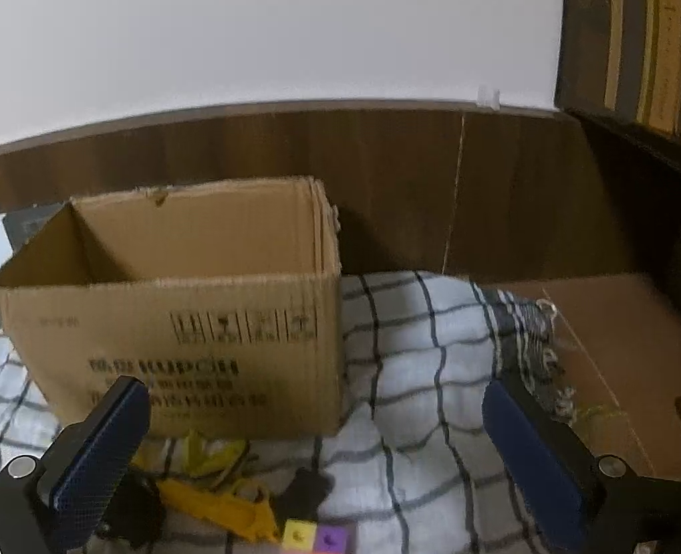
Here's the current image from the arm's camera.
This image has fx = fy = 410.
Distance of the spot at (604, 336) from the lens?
roughly 40.8 cm
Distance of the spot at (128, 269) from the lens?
roughly 35.9 cm
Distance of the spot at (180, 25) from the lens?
roughly 32.4 cm
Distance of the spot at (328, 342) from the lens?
roughly 24.0 cm
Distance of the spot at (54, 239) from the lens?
roughly 29.0 cm
